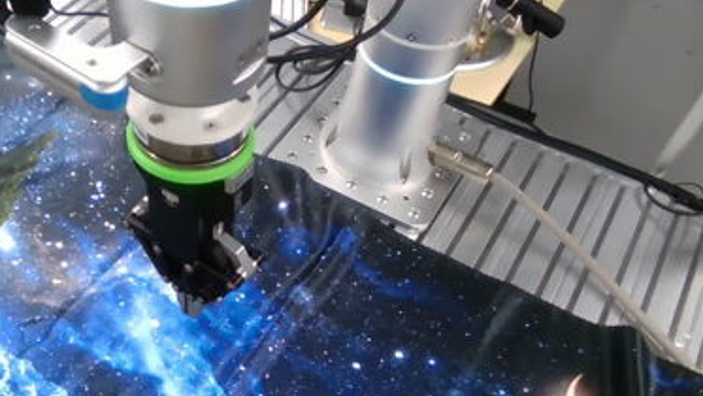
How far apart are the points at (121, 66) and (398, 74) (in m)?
0.573
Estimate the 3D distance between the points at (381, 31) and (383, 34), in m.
0.005
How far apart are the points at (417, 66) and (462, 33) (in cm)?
6.2
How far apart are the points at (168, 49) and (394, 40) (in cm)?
56.9
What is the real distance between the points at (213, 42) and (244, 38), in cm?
1.9
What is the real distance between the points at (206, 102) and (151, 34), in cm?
5.3
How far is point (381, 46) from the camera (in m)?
1.003
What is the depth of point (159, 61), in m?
0.494
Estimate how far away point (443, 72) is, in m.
1.017
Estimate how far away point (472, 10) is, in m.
0.961
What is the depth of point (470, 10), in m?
0.958
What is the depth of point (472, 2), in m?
0.949
